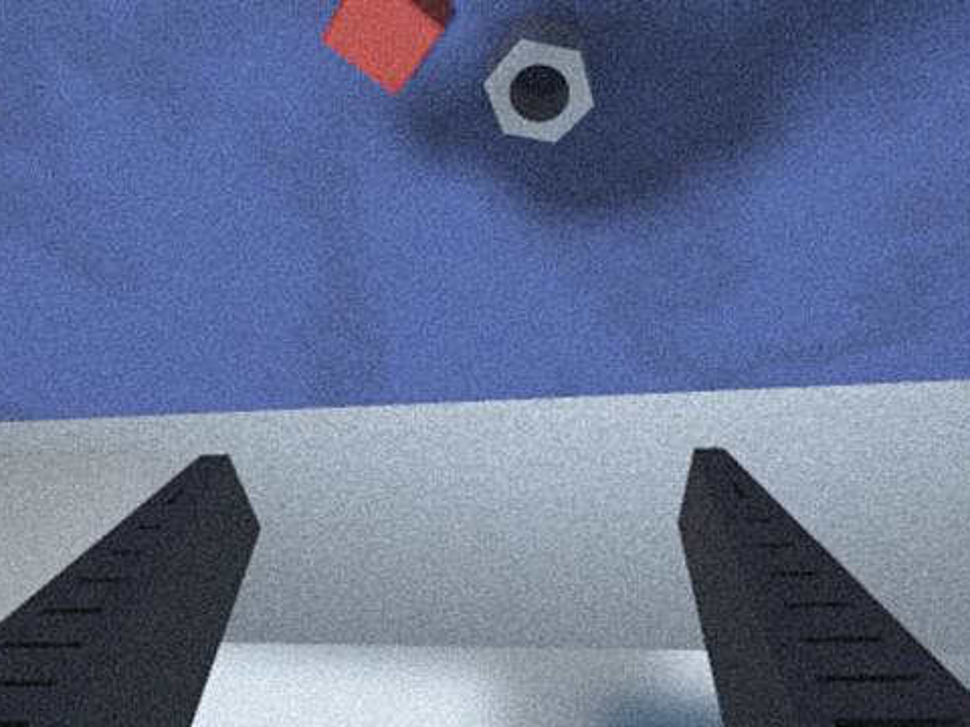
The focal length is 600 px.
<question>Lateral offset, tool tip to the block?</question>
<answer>Left: 3.1 cm</answer>
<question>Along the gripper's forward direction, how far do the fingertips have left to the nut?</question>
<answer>Approx. 15.9 cm</answer>
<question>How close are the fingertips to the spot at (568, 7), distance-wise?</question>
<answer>Approx. 16.8 cm</answer>
